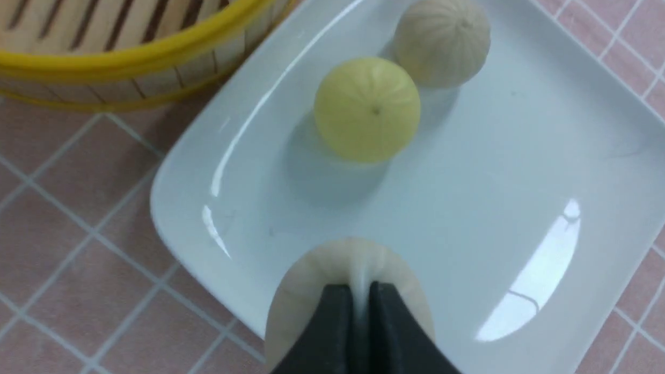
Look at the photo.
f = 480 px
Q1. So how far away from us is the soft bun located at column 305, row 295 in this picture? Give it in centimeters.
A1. 13.4 cm

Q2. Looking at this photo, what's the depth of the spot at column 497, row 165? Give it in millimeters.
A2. 288 mm

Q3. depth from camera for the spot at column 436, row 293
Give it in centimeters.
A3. 26.8 cm

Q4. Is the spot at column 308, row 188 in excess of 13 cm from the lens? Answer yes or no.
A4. Yes

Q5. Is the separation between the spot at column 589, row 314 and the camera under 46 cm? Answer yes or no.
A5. Yes

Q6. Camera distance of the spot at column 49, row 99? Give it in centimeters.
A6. 22.2 cm

